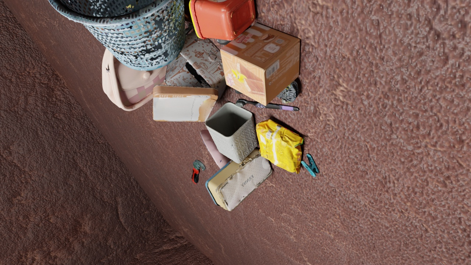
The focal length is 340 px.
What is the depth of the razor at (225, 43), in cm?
66.2
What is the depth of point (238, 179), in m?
0.832
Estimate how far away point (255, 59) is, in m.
0.527
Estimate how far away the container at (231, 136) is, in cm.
83.0
